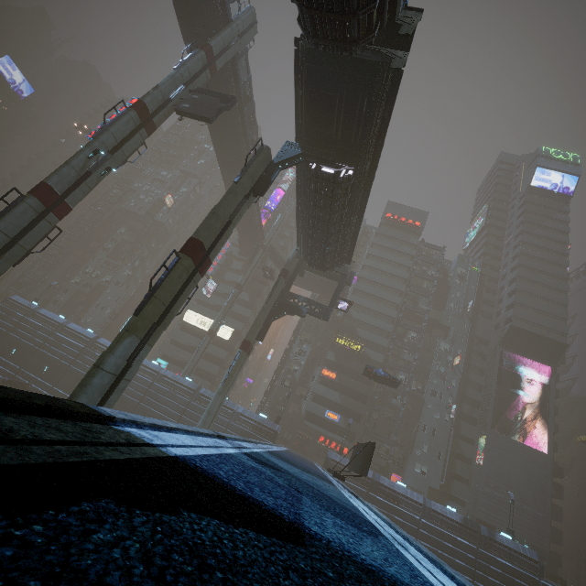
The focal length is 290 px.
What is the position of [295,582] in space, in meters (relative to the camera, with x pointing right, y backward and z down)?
(0.01, -1.45, 1.43)

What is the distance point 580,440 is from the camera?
46.2 metres

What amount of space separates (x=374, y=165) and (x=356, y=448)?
21.4 meters

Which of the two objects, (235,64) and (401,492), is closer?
(235,64)

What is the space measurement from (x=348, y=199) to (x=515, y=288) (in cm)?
5056

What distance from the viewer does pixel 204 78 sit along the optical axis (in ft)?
83.3

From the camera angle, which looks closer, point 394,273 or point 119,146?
point 119,146

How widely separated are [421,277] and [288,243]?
93.5 ft

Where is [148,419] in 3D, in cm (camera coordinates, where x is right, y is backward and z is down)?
(-199, -405, 175)

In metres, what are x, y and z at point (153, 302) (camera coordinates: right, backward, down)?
(-6.37, -13.37, 0.44)

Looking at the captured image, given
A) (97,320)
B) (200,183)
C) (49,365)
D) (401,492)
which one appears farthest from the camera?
(200,183)

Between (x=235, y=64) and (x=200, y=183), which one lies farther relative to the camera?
(x=200, y=183)

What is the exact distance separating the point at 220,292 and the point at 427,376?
41.7 metres

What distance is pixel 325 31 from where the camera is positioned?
482 inches

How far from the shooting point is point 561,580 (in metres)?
37.3

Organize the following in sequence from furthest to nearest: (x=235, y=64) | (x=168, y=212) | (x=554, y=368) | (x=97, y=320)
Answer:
(x=168, y=212) > (x=97, y=320) > (x=554, y=368) > (x=235, y=64)

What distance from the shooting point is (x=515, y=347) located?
169 ft

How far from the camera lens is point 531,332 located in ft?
165

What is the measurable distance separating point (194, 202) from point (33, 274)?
127 feet

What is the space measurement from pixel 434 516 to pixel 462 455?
19132 millimetres

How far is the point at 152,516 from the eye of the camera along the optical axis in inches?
54.6

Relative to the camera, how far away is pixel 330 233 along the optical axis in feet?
78.6

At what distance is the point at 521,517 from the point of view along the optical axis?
40750 millimetres
